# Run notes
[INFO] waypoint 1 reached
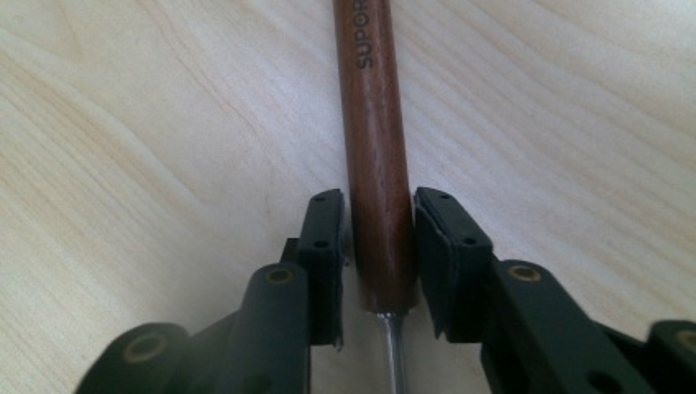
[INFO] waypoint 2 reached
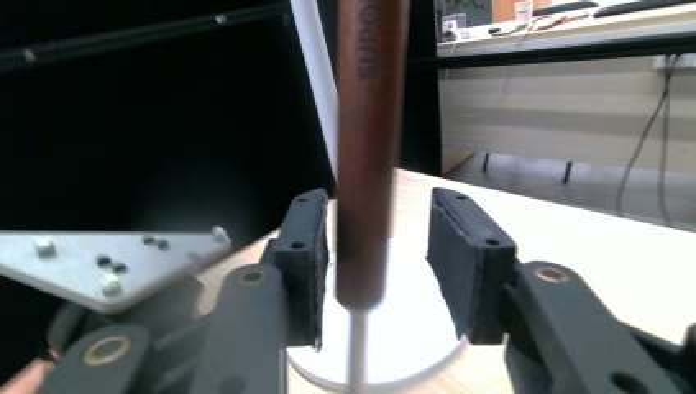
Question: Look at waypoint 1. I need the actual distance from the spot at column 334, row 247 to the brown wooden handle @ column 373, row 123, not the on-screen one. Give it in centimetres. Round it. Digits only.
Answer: 3

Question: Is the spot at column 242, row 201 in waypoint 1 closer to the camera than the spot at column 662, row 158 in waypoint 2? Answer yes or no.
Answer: yes

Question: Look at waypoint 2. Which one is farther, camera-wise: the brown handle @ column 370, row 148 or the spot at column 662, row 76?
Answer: spot at column 662, row 76

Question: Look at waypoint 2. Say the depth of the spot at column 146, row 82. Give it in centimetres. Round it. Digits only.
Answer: 69

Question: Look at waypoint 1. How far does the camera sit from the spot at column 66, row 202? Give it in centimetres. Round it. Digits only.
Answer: 12

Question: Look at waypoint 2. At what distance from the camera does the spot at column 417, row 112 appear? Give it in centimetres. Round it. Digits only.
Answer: 145

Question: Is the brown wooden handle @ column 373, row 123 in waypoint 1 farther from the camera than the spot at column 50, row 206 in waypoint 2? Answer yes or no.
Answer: no

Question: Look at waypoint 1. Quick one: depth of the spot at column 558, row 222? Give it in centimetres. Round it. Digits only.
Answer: 11

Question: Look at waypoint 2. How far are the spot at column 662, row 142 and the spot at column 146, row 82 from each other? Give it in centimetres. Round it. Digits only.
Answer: 145

